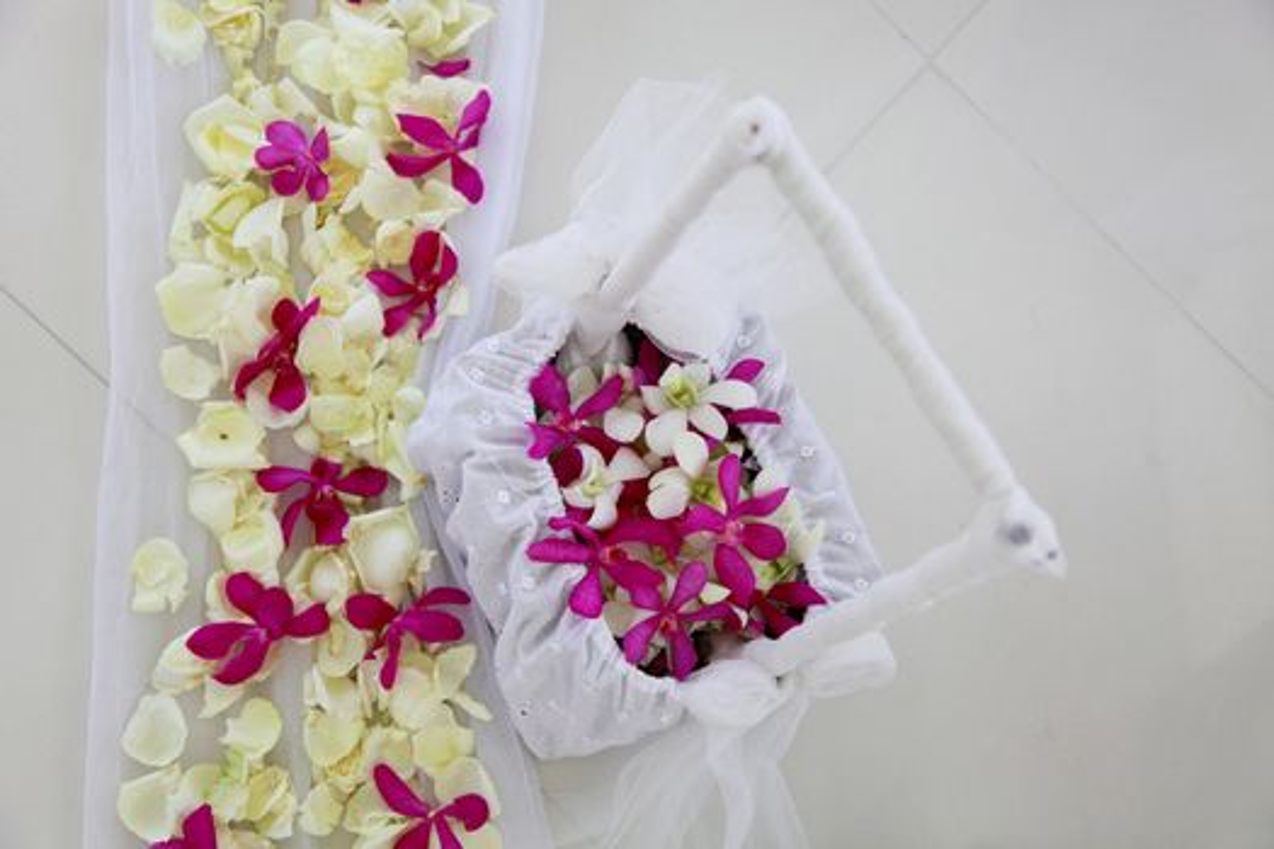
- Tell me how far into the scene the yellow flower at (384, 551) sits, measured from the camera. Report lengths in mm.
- From the lens, the yellow flower at (384, 551) is about 926 mm away.
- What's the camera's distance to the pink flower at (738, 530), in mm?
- Measured from the camera, the pink flower at (738, 530) is 846 mm away.
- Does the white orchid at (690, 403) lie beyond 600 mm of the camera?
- Yes.
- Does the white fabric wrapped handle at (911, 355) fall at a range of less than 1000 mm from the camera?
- Yes.
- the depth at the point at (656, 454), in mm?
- From the viewpoint of this photo, the point at (656, 454) is 873 mm away.
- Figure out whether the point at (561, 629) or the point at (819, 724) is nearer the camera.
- Weighing the point at (819, 724) against the point at (561, 629) for camera distance, the nearer is the point at (561, 629).
